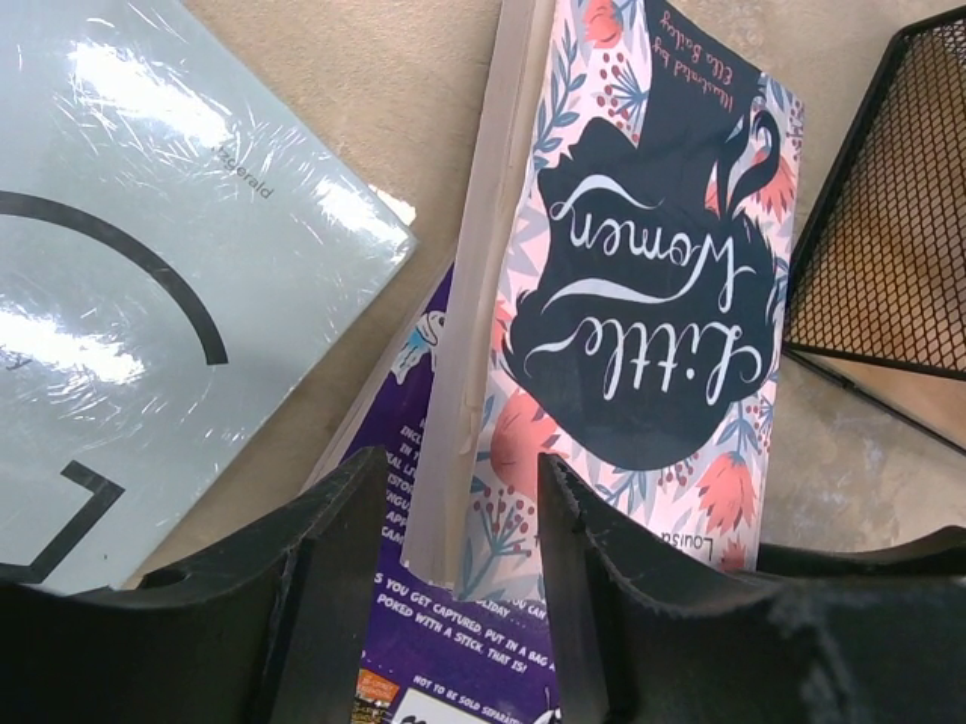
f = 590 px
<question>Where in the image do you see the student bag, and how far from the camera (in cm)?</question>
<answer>not in the image</answer>
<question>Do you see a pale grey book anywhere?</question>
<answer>yep</answer>
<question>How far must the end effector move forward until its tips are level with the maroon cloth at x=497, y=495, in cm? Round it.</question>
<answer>can't see any maroon cloth</answer>
